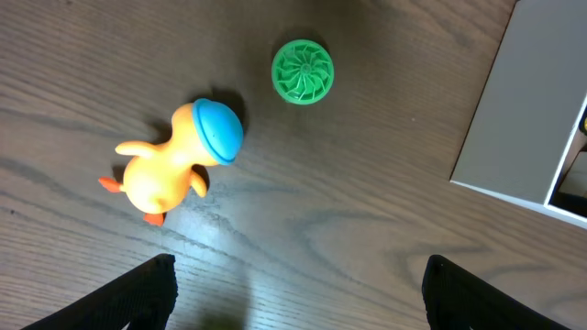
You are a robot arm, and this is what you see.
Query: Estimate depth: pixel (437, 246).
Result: 30.8 centimeters
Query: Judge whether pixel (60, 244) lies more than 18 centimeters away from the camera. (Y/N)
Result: Y
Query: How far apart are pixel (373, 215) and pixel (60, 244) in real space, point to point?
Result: 28.4 centimeters
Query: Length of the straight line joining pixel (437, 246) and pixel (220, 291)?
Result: 22.3 centimeters
